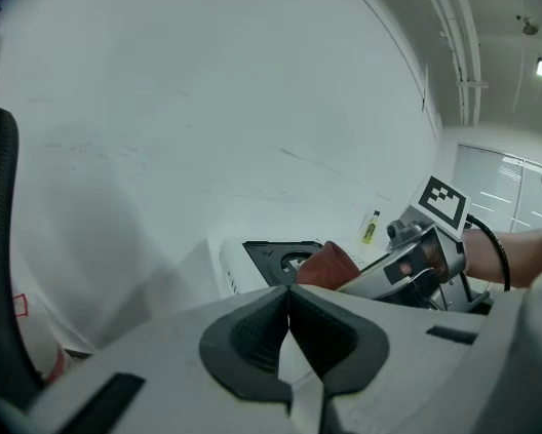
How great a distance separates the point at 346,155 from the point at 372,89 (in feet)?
1.344

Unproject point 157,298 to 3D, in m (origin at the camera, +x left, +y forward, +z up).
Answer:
(0.394, 0.445, -0.279)

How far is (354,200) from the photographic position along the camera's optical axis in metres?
0.727

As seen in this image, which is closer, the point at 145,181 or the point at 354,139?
the point at 145,181

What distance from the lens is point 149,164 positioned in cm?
32.6

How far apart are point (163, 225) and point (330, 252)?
427mm

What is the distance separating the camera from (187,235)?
1.412 feet

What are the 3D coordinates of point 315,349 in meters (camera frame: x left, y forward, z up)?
(-0.024, 0.071, -0.076)

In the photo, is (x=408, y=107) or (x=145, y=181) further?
(x=408, y=107)

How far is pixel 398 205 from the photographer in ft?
3.489

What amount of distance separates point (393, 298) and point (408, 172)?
1375mm

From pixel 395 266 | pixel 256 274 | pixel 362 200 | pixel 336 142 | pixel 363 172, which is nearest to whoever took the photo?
pixel 395 266

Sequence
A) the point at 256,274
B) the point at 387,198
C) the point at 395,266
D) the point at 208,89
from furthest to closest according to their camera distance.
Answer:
the point at 387,198
the point at 208,89
the point at 256,274
the point at 395,266

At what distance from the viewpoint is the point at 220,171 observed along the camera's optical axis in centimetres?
41.2

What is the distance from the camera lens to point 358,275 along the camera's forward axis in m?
0.154

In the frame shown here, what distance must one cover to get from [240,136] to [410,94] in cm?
137.0

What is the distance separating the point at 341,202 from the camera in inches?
26.77

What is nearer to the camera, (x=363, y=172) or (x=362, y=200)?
(x=363, y=172)

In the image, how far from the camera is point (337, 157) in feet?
1.892

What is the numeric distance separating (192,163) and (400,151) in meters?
1.250

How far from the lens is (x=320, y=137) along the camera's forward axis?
0.510 m

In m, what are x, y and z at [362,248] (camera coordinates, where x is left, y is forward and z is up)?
(-0.509, 0.771, -0.183)

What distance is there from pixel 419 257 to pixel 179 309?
0.694 meters
